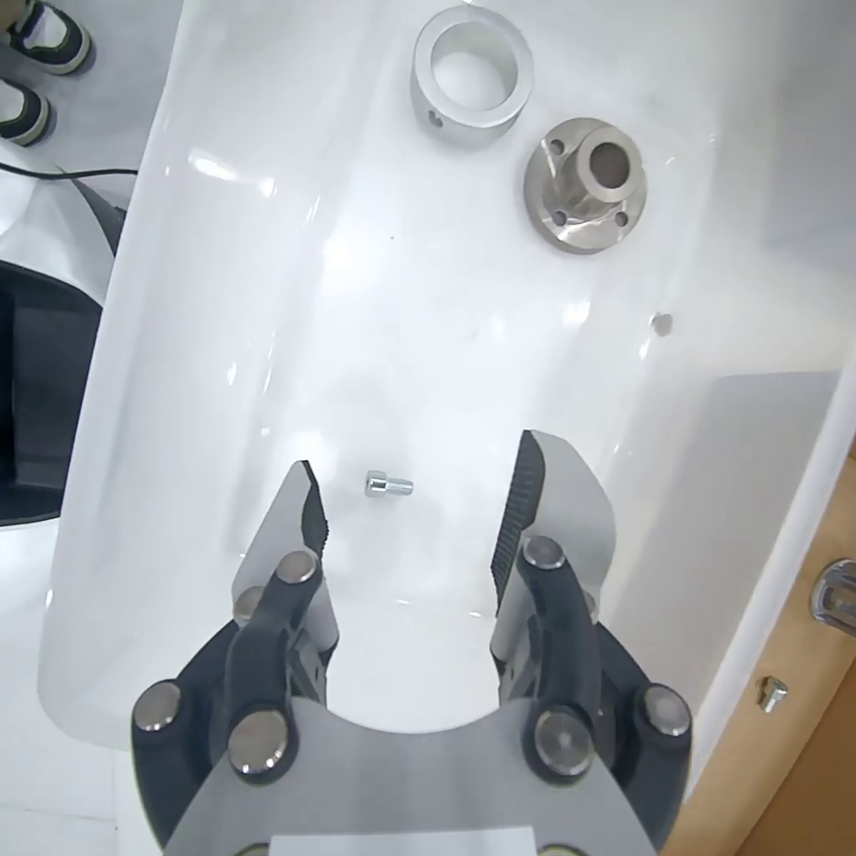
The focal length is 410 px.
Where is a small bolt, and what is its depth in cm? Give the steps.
Pixel: (390, 482)
Edge pixels: (365, 483), (413, 483)
Size in pixels = 413 − 365 = 48 px
Real size ≈ 2.3 cm
Distance from the camera = focal length × real size ÷ size in pixels = 410 × 2.3 ÷ 48 = 19.6 cm
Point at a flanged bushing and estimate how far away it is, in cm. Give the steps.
Pixel: (586, 188)
Edge pixels: (585, 117), (585, 254)
Size in pixels = 254 − 117 = 137 px
Real size ≈ 6.0 cm
Distance from the camera = focal length × real size ÷ size in pixels = 410 × 6.0 ÷ 137 = 18.0 cm
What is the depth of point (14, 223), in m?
0.396
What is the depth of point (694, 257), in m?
0.203
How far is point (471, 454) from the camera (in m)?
0.205
